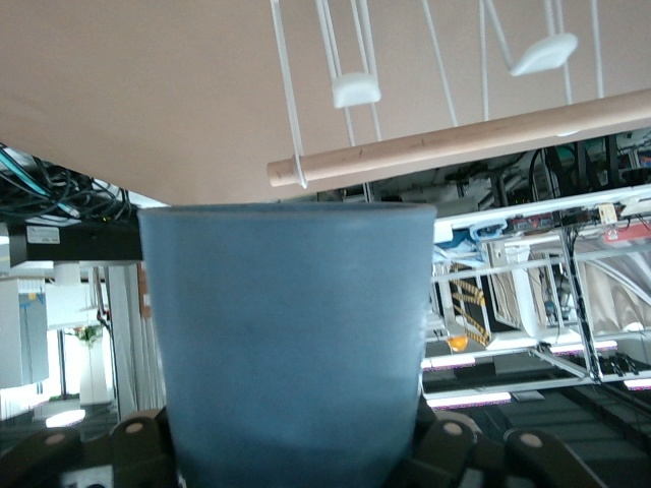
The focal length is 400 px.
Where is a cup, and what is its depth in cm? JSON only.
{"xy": [291, 336], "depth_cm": 8.1}
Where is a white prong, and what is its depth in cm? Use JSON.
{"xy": [357, 90], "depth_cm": 16.7}
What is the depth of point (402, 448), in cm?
10.2
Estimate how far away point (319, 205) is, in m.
0.103
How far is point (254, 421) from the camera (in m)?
0.086
